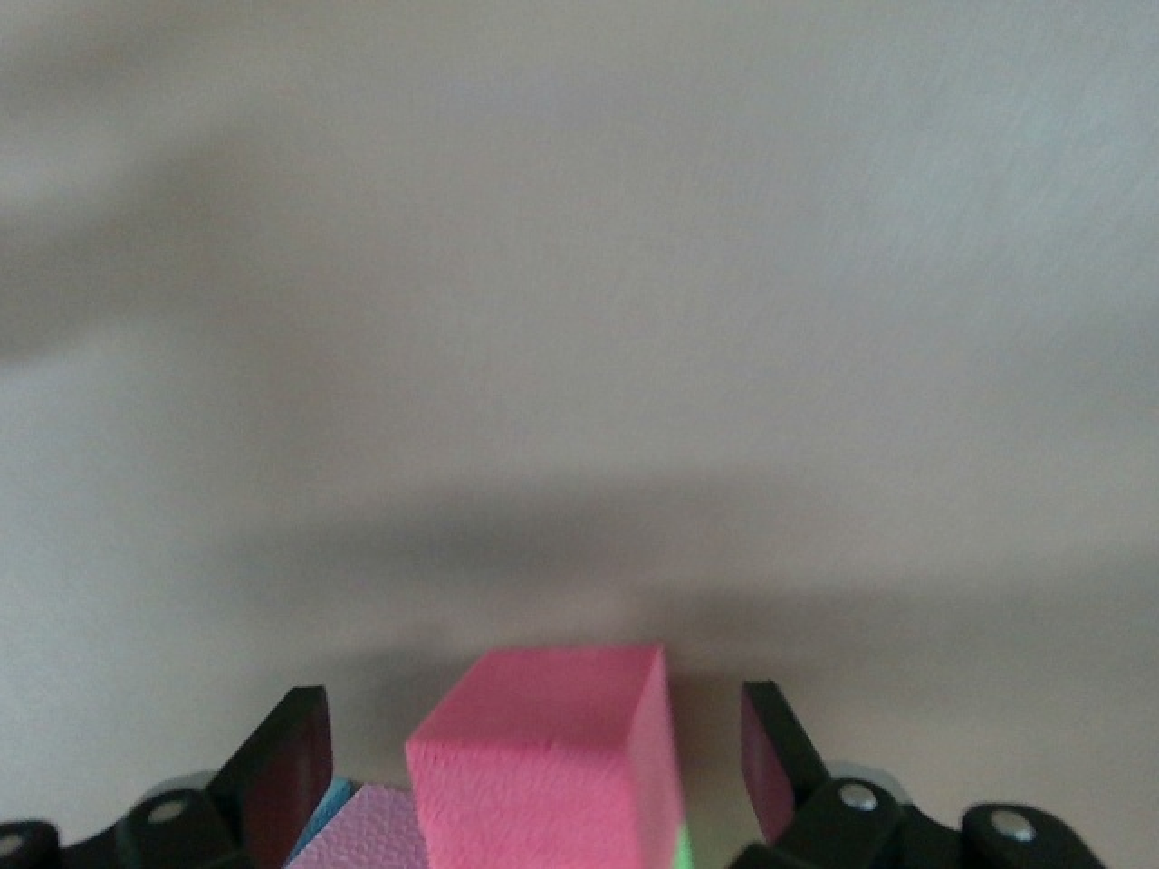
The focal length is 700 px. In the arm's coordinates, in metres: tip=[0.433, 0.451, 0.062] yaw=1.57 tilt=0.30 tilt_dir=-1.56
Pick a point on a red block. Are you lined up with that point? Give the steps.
Red block: pixel (544, 761)
Spot straight below the gripper: (606, 602)
Error right in the picture ≈ 0.001 m
Error up in the picture ≈ -0.018 m
Picture right, in the arm's axes = (cos(yaw), sin(yaw)) = (cos(1.57), sin(1.57)) = (0.001, 1.000)
Picture up, in the arm's axes = (-sin(yaw), cos(yaw)) = (-1.000, 0.001)
Move = error right × picture right + error up × picture up = 0.001 × (0.001, 1.000) + (-0.018) × (-1.000, 0.001) = (0.018, 0.001) m
Goal = tip + move = (0.433, 0.451) + (0.018, 0.001) = (0.451, 0.452) m
Length of the move = √(0.018² + 0.001²) = 0.018 m
Lined up (within 0.02 m)? 0.018 < 0.02, so yes
